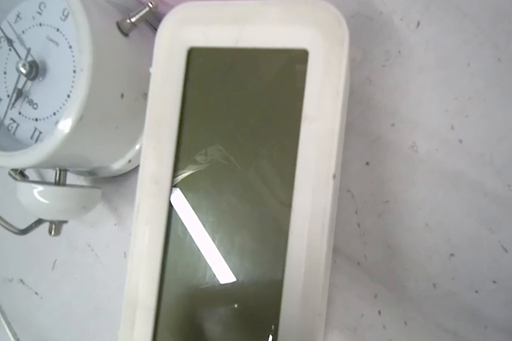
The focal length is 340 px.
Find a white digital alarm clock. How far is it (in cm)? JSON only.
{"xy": [249, 90], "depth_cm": 11.5}
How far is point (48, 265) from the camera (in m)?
0.182
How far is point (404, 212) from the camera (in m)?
0.146
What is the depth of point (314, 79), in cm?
11.0
